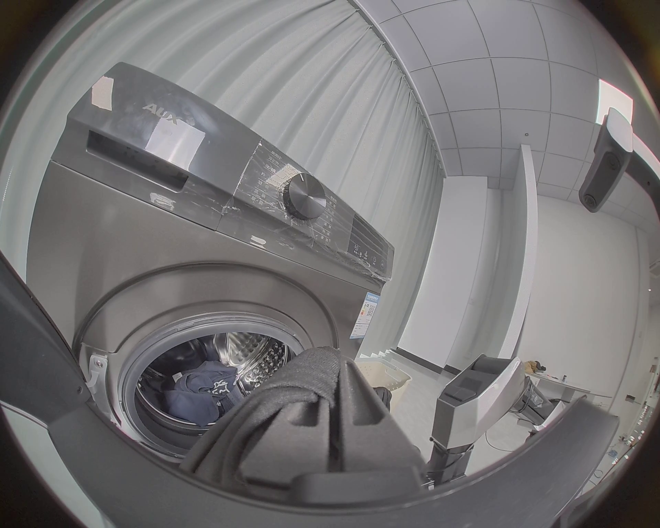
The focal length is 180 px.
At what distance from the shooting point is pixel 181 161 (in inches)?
4.70

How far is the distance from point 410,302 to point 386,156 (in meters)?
1.788

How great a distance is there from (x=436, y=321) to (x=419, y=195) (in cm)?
163.7

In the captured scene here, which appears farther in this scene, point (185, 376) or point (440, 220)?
point (440, 220)

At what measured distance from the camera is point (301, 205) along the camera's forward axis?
0.211m

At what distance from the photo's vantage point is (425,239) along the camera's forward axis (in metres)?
2.185

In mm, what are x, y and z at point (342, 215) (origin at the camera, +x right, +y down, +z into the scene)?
(21, -80, 290)

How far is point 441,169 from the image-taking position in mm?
2422

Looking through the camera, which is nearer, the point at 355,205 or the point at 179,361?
the point at 179,361

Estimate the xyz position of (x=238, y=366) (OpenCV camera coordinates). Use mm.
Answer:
(-304, 344, 498)

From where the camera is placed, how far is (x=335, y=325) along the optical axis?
337mm

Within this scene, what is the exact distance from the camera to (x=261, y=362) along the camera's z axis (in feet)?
1.778

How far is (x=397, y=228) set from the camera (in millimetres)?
1594

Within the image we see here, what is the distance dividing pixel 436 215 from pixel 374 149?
1.806 m

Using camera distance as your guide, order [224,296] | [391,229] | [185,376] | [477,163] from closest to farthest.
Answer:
[224,296], [185,376], [391,229], [477,163]

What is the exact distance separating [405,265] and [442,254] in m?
0.914

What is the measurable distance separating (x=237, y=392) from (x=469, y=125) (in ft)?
10.261

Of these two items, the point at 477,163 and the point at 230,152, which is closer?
the point at 230,152

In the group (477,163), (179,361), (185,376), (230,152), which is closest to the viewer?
(230,152)

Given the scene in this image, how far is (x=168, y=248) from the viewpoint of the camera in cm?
13.8

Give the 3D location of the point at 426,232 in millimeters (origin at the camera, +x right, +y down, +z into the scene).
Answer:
(1275, -406, 2173)

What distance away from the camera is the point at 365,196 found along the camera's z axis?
1196mm

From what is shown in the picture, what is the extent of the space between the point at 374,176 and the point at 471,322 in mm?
2244
